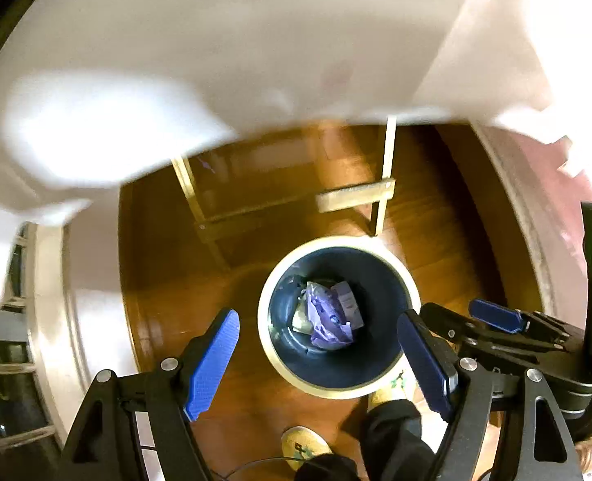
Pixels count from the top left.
The spot at (x=506, y=186) sits 16.2 in from the camera.
Between the spot at (x=141, y=282) and the spot at (x=379, y=239), the distance is 27.2 in.
From the viewpoint of this photo, the spot at (x=160, y=338) is 23.8 in away.
Looking through the camera, the spot at (x=125, y=214) is about 26.6 in away.
Judging by eye, the spot at (x=379, y=239) is 25.8 in from the camera.
The real-world distance between the spot at (x=506, y=186) and the spot at (x=125, y=214) is approximately 40.9 in.
In this image, the depth of the spot at (x=250, y=270) is roughly 26.3 in.
The spot at (x=417, y=215) is at a depth of 26.7 in.
